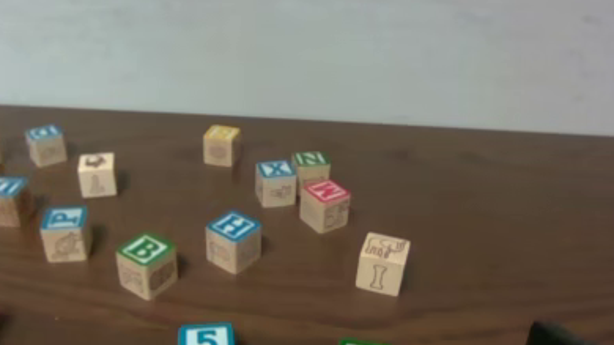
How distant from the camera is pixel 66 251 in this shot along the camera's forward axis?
35.7 centimetres

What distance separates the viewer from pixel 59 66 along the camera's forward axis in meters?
0.593

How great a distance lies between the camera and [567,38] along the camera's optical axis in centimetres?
58.3

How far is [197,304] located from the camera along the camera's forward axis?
1.098 feet

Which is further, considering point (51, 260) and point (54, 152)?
point (54, 152)

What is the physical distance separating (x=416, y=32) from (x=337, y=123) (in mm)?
132

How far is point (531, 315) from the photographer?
354 millimetres

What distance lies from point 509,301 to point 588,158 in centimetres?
28.1

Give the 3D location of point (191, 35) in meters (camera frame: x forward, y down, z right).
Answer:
(0.576, -0.156, -0.133)

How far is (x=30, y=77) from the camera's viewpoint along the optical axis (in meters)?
0.599

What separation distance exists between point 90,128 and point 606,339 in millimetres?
520

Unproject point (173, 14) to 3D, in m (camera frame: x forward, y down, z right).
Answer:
(0.566, -0.176, -0.150)

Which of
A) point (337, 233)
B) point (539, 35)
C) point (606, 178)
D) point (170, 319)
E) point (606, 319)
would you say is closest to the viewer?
point (170, 319)

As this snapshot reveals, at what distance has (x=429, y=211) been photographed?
459 mm

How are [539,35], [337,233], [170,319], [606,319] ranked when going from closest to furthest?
[170,319]
[606,319]
[337,233]
[539,35]

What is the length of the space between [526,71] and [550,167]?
0.389 ft

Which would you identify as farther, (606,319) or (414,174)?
(414,174)

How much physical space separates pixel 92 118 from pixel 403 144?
364 millimetres

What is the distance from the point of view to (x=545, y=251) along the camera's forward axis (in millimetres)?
420

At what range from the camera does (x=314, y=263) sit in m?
0.384

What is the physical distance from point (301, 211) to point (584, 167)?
1.034 ft

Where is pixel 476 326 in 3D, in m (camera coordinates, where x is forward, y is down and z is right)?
(0.340, 0.100, 0.108)

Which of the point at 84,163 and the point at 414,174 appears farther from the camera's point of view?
the point at 414,174
